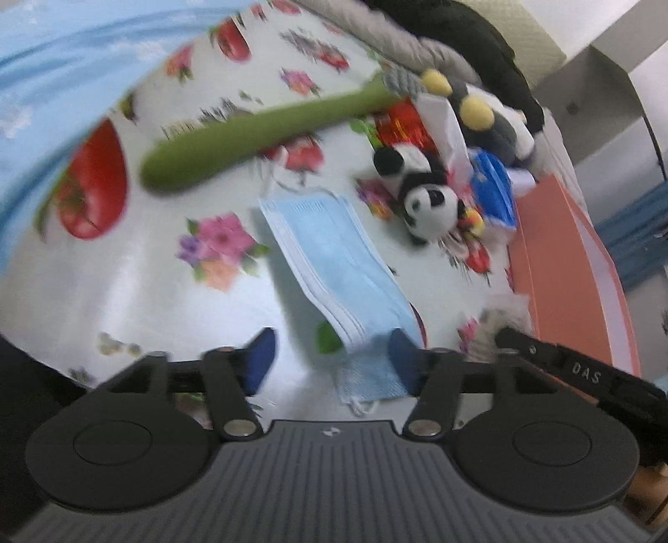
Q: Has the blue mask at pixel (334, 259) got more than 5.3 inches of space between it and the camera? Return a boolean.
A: True
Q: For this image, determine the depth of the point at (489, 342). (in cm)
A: Roughly 23.1 centimeters
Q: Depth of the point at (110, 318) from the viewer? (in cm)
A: Roughly 14.1 centimeters
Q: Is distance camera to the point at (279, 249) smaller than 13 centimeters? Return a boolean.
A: False
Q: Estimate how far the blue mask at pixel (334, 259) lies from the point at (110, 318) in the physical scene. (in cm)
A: Roughly 15.3 centimeters
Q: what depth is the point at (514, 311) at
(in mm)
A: Roughly 222 millimeters
